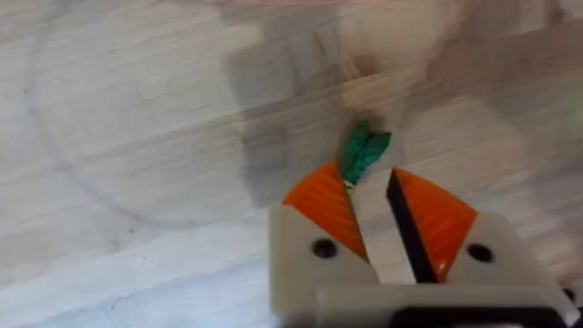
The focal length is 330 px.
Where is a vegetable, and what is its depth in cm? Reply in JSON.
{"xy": [364, 152], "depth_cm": 28.0}
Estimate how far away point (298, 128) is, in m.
0.29
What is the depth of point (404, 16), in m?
0.27
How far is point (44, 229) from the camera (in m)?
0.29
